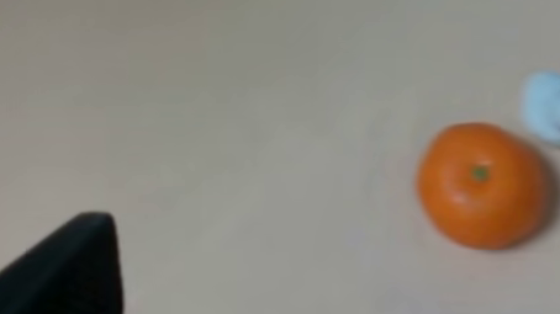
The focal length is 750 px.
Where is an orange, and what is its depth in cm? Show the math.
Pixel: (484, 182)
Edge pixels: (424, 156), (544, 220)
Size in the image = sqrt((544 - 424)^2 + (220 - 156)^2) = 136 px
Physical size: about 8.0 cm
Distance from the camera = focal length * physical size / size in the image = 750 * 8.0 / 136 = 44.1 cm
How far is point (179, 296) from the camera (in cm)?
48.1
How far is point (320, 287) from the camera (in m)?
0.47
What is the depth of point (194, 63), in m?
0.55
